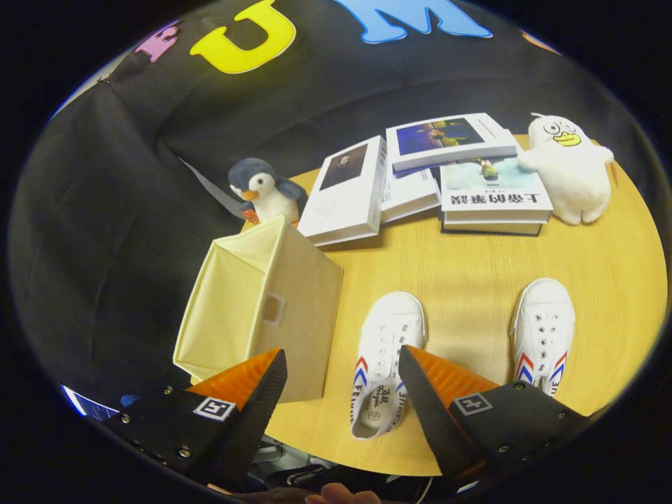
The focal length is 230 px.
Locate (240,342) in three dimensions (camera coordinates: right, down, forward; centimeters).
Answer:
(-19.0, 20.2, 39.1)

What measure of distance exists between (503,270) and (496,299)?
0.05 m

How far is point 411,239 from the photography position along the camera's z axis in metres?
0.39

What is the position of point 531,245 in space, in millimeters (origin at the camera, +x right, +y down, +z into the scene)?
(305, -16, 263)

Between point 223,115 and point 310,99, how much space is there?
343 millimetres

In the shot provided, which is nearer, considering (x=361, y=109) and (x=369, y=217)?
(x=369, y=217)

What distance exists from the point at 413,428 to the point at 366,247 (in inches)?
14.23

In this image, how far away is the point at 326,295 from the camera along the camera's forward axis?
1.160 ft

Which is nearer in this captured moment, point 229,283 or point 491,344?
point 491,344

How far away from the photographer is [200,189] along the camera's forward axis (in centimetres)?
95.8

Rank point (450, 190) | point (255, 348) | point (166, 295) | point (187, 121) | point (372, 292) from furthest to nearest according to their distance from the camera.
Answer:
1. point (166, 295)
2. point (187, 121)
3. point (372, 292)
4. point (450, 190)
5. point (255, 348)

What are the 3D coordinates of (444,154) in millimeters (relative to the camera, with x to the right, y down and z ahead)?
(180, -191, 324)

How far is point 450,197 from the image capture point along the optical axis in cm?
30.2

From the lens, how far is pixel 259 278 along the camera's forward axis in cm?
48.0

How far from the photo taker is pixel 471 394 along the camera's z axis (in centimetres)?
6.8

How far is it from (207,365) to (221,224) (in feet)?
3.01

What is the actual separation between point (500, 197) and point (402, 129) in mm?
287

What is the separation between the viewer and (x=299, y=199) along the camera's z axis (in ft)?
1.70

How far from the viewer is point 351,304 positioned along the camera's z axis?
1.228ft

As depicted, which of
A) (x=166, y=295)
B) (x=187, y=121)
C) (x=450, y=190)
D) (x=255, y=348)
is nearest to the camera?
(x=255, y=348)

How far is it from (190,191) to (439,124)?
3.479ft

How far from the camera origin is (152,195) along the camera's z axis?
74.9 cm

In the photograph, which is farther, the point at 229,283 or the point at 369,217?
the point at 229,283
